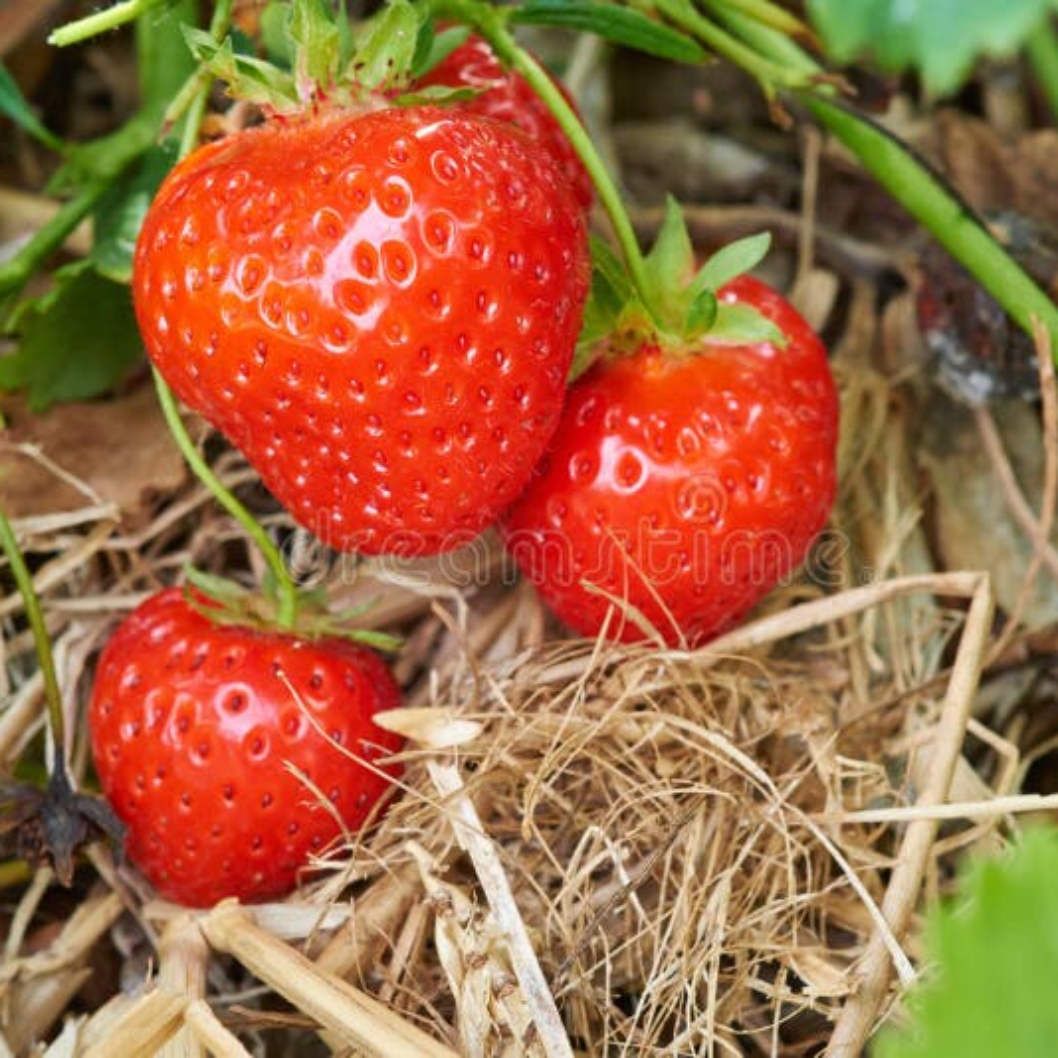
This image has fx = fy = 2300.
1. 50 millimeters of clearance, enough for the small red strawberry at column 371, row 310? Write 1 for yes and 0 for no.
1
